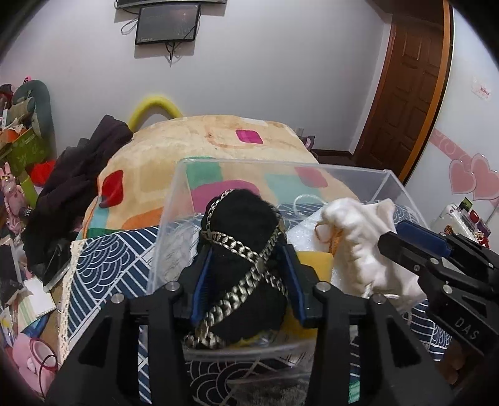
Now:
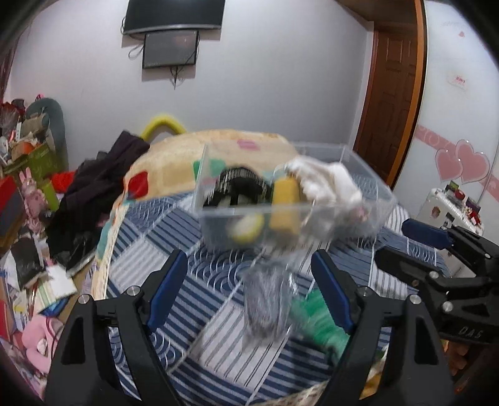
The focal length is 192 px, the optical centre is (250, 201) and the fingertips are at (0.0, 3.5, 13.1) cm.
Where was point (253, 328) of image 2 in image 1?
out of view
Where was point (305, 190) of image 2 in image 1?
[360, 262]
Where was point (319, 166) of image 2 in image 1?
[377, 220]
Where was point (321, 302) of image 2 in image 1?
out of view
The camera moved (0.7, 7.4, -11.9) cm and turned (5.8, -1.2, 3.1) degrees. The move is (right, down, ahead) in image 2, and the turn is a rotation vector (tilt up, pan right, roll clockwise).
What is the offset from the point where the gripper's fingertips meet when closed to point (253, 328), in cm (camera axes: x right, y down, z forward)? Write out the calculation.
Same point in image 1: out of view, so can't triangulate
Depth ~ 14.9 cm
Right of the camera ~ 0.3 cm
Down from the camera ~ 11.7 cm
From the fingertips = (right, down, depth) - fingertips = (0.3, 11.7, 14.9) - (0.0, 3.5, 13.1) = (0.3, 8.2, 1.8) cm
Would the fingertips close on that exact spot? no
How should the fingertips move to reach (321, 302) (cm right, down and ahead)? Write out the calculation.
Same point in image 1: out of view, so can't triangulate
Depth ~ 16.1 cm
Right of the camera ~ 7.0 cm
Down from the camera ~ 9.9 cm
From the fingertips = (right, down, depth) - fingertips = (7.0, 9.9, 16.1) - (0.0, 3.5, 13.1) = (7.0, 6.4, 3.0) cm
Would the fingertips close on that exact spot? no
